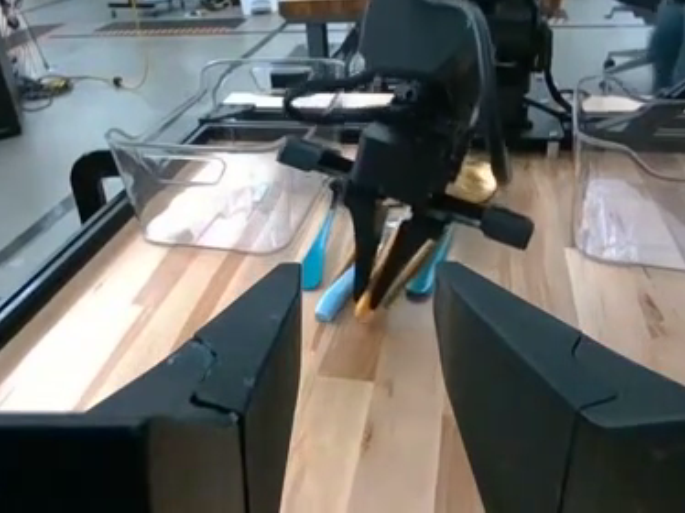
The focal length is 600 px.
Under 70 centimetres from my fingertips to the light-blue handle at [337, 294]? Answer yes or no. yes
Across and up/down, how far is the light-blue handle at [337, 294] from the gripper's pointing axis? 0.3 centimetres to the right; 17.8 centimetres down
